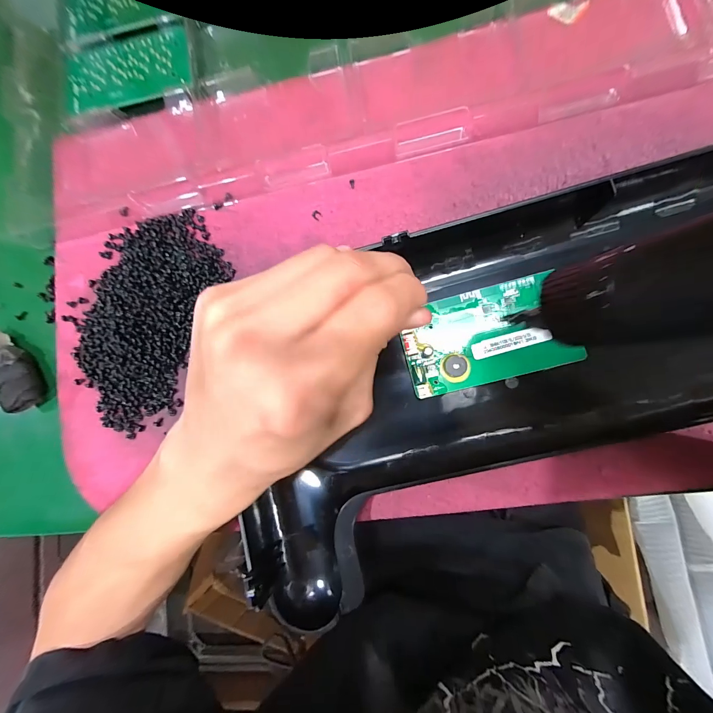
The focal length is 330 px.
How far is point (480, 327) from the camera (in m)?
0.21
